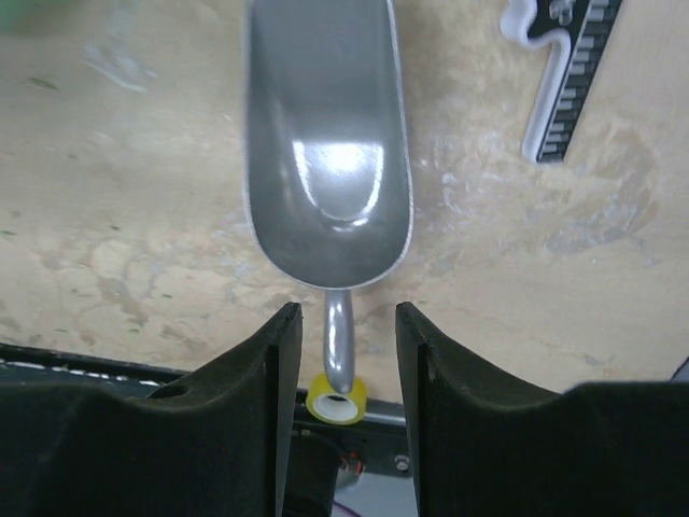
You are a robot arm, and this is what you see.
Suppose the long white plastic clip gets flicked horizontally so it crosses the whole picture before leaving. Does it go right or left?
left

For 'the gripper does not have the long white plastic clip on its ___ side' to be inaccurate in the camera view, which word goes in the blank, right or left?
right

